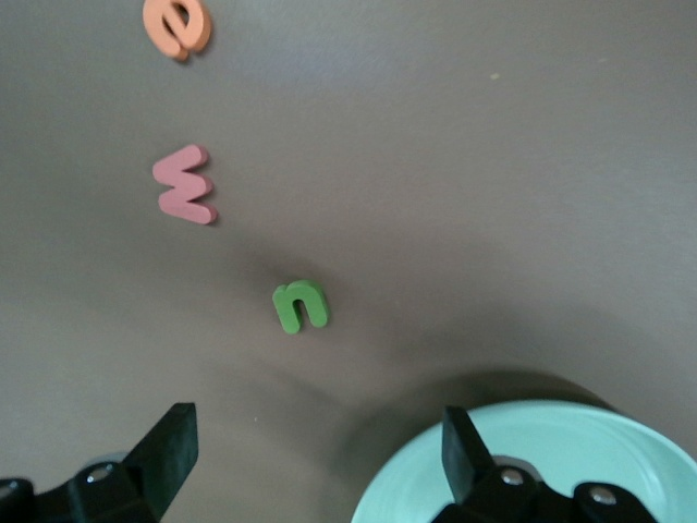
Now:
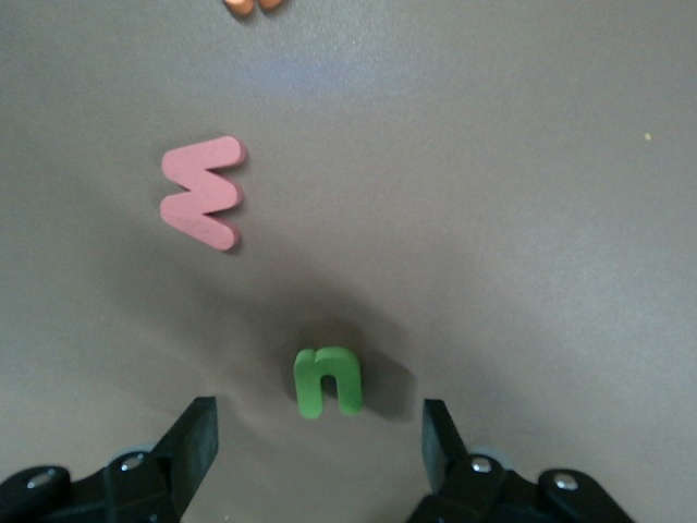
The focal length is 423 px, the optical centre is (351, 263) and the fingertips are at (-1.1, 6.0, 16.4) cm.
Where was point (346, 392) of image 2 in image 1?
[314, 310]
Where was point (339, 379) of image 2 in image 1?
[306, 302]
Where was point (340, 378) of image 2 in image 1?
[307, 301]
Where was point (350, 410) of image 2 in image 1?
[318, 322]
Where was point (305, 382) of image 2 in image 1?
[283, 307]
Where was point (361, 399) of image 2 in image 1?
[326, 315]
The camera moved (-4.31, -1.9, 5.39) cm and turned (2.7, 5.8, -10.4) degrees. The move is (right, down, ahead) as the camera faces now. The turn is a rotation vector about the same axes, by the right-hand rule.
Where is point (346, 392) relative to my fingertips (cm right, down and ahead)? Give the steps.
Same point in image 1: (314, 310)
Lens distortion: small
Without the rotation = (314, 310) rotated by (-2.7, -5.8, 10.4) degrees = (260, 320)
Disparity in x = 260 - 346 = -86 px
Pixels from centre = 260 - 351 = -91 px
Depth = (focal length * move right - pixels from centre * move ahead) / disparity = (423 * (-4.31) - (-91) * 5.39) / (-86) = (-1823.13 - (-490.49)) / (-86) = -1332.64 / (-86) = 15.5 cm
Right of the camera = (x - centre x) * depth / focal length = (346 - 351) * 15.5 / 423 = -0.2 cm
Down from the camera = (y - centre y) * depth / focal length = (392 - 263) * 15.5 / 423 = 4.7 cm
Offset = (right, down, depth) - fingertips = (-0.2, 4.7, 15.5) - (-1.1, 6.0, 16.4) = (0.9, -1.3, -0.9) cm
Between the fingers? maybe
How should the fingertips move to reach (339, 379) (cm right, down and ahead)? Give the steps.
Same point in image 1: (306, 302)
Lens distortion: small
Without the rotation = (306, 302) rotated by (-2.7, -5.8, 10.4) degrees = (254, 310)
Disparity in x = 254 - 339 = -85 px
Pixels from centre = 254 - 351 = -97 px
Depth = (focal length * move right - pixels from centre * move ahead) / disparity = (423 * (-4.31) - (-97) * 5.39) / (-85) = (-1823.13 - (-522.83)) / (-85) = -1300.3 / (-85) = 15.3 cm
Right of the camera = (x - centre x) * depth / focal length = (339 - 351) * 15.3 / 423 = -0.4 cm
Down from the camera = (y - centre y) * depth / focal length = (379 - 263) * 15.3 / 423 = 4.2 cm
Offset = (right, down, depth) - fingertips = (-0.4, 4.2, 15.3) - (-1.1, 6.0, 16.4) = (0.7, -1.8, -1.1) cm
Between the fingers? no
